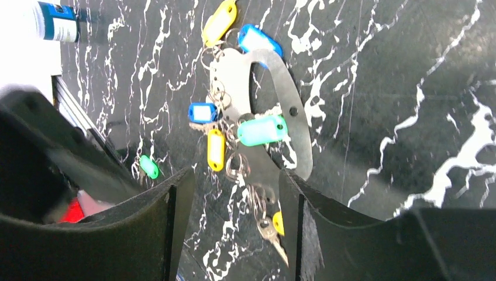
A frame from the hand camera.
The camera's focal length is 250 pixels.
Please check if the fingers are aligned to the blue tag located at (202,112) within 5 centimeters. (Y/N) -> N
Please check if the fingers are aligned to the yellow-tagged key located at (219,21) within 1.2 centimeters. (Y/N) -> N
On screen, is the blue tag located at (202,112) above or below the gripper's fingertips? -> above
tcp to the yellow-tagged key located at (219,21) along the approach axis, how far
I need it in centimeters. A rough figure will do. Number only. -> 16
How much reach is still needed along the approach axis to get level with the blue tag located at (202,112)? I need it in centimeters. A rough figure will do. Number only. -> 12
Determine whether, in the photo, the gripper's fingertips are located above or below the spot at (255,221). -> above
